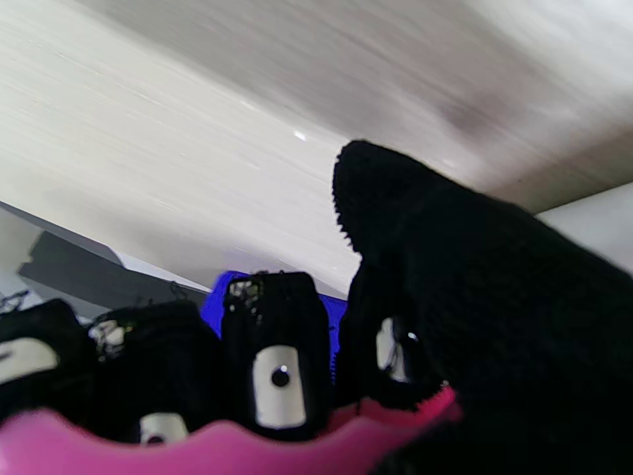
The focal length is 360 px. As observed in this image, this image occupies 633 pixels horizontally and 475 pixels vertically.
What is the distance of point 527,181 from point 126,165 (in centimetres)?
18.5

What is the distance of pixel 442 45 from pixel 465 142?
3.4 centimetres

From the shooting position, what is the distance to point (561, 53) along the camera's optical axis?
83 millimetres

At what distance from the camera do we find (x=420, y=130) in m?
0.11

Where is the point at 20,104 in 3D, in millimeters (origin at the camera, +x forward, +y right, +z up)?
(161, -142, 64)

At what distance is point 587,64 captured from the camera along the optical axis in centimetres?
8.4

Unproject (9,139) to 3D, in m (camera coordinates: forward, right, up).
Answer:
(0.199, -0.184, 0.059)

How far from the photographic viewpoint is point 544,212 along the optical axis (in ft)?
0.43

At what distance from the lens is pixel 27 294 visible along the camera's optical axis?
0.42m

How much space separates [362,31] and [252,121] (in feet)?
0.17

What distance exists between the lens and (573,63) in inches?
3.32

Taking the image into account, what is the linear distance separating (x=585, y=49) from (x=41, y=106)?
7.96 inches

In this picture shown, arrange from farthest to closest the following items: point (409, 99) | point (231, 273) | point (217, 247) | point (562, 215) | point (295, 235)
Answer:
1. point (231, 273)
2. point (217, 247)
3. point (295, 235)
4. point (562, 215)
5. point (409, 99)

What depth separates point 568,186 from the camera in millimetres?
120

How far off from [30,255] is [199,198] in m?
0.38

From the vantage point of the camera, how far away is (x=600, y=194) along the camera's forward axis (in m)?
0.12

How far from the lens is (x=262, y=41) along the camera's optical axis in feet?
0.32

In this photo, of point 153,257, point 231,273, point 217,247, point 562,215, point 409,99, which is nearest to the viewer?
point 409,99

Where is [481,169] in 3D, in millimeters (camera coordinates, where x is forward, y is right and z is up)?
(121, 52, 22)

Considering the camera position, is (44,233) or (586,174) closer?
(586,174)

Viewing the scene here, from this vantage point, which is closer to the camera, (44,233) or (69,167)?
(69,167)

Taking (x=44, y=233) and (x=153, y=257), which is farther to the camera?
(x=44, y=233)

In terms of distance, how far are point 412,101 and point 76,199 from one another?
0.27 metres
